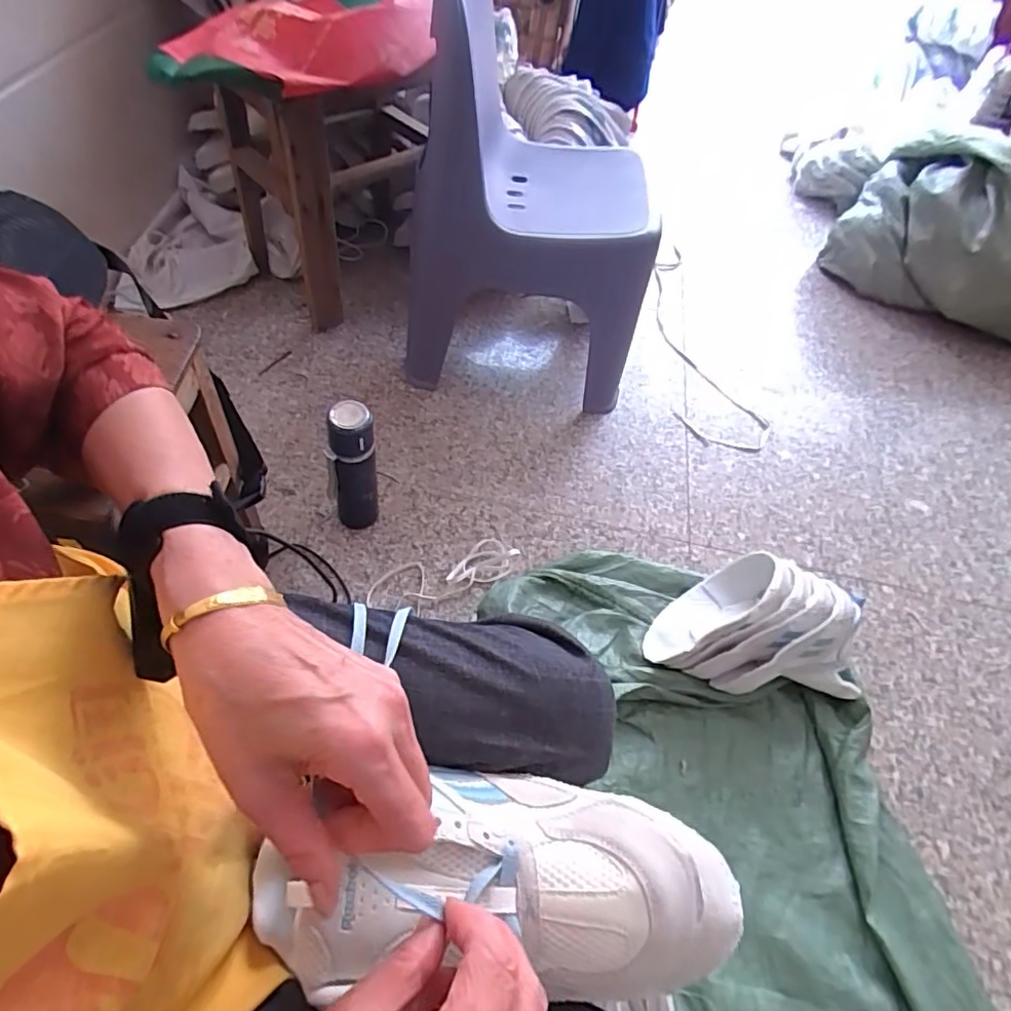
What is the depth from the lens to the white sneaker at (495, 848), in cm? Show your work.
Edge pixels: (252, 888), (740, 888)
Actual size parallel to the image plane ≈ 24.9 cm
Size in the image = 740 - 252 = 488 px
Focal length ≈ 590 px
Depth = focal length × actual size / size in the image = 590 × 24.9 / 488 = 30.1 cm
